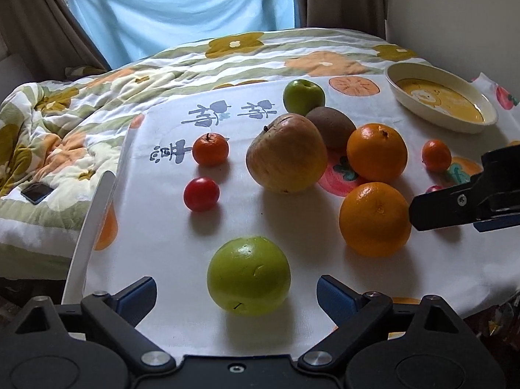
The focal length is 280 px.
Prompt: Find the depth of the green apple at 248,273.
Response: about 16.3 centimeters

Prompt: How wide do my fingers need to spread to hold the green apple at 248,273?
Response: about 5.3 centimeters

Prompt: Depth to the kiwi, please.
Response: about 26.6 centimeters

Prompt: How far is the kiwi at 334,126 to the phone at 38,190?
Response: about 80.6 centimeters

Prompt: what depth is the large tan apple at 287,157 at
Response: about 20.5 centimeters

